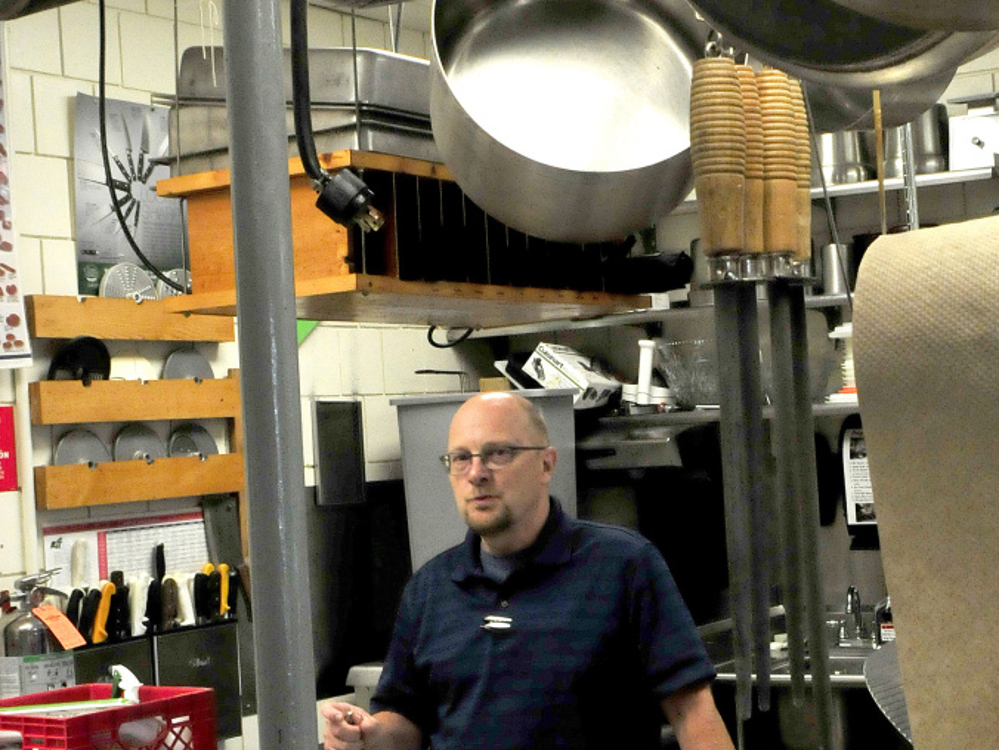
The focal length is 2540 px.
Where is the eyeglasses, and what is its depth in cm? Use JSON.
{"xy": [486, 456], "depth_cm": 321.1}
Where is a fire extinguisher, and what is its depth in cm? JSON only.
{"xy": [19, 625], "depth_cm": 441.1}
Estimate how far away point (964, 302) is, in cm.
138.1
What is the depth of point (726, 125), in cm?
163.5
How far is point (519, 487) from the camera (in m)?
3.167
